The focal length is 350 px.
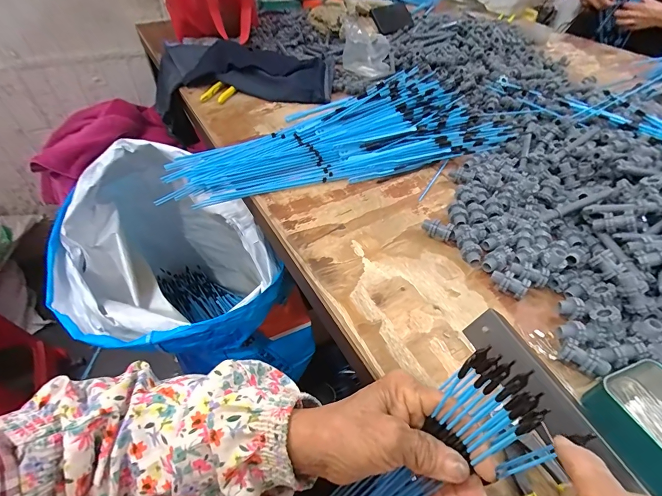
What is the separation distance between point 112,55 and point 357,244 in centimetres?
127.7

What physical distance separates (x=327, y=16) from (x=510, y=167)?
0.854 metres

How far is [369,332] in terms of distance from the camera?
13.87 inches

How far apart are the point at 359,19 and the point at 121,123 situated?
749 millimetres

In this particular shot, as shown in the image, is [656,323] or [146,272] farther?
[146,272]

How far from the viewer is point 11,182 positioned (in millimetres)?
1185

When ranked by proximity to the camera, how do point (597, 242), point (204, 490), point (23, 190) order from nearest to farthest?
point (204, 490), point (597, 242), point (23, 190)

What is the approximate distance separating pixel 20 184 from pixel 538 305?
1553 millimetres

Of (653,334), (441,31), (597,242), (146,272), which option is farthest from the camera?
(441,31)

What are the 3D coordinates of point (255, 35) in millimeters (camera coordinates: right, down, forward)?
(-218, -612, 1005)

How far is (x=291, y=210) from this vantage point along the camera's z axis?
48.8cm

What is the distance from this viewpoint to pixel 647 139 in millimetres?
524

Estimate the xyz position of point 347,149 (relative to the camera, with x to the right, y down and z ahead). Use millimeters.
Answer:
(27, -159, 563)

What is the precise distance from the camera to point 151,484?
264 mm

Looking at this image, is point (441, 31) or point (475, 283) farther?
point (441, 31)

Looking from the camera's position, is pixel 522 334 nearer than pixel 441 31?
Yes

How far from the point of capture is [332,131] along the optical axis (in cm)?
56.8

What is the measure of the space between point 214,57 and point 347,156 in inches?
18.60

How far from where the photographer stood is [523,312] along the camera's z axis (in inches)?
14.74

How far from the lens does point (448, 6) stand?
1.466 metres

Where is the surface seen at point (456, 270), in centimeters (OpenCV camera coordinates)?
(14.9, 2.7, 41.5)

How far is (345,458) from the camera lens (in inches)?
8.83

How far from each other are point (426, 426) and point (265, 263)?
1.282 feet
